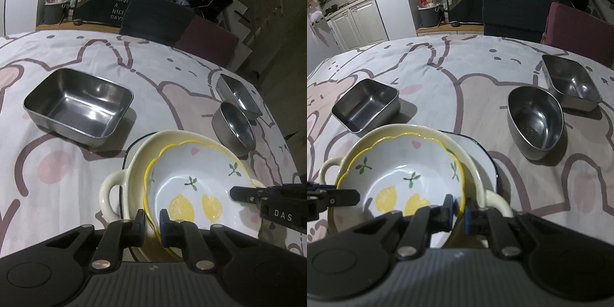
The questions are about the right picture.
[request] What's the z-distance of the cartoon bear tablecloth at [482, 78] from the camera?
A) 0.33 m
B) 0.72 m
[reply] A
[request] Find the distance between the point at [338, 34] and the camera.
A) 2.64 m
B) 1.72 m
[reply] B
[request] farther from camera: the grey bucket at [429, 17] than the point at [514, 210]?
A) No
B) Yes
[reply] B
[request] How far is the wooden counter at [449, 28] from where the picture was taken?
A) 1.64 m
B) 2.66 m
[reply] A
